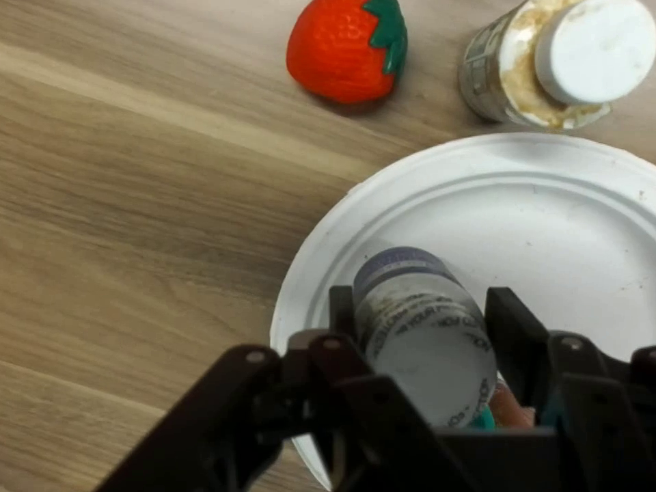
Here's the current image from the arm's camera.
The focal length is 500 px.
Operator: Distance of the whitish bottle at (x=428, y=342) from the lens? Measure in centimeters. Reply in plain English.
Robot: From the viewpoint of this photo, the whitish bottle at (x=428, y=342) is 14.1 centimeters away.
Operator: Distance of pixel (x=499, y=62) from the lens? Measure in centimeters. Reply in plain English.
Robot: From the viewpoint of this photo, pixel (x=499, y=62) is 14.9 centimeters away.
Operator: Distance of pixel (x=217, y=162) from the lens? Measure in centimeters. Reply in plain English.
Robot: From the viewpoint of this photo, pixel (x=217, y=162) is 23.8 centimeters away.
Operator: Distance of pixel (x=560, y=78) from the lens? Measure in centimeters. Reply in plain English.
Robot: From the viewpoint of this photo, pixel (x=560, y=78) is 12.9 centimeters away.
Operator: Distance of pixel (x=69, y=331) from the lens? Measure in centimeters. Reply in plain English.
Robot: From the viewpoint of this photo, pixel (x=69, y=331) is 26.8 centimeters away.
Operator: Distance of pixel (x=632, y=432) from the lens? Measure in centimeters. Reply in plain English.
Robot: From the viewpoint of this photo, pixel (x=632, y=432) is 8.7 centimeters away.
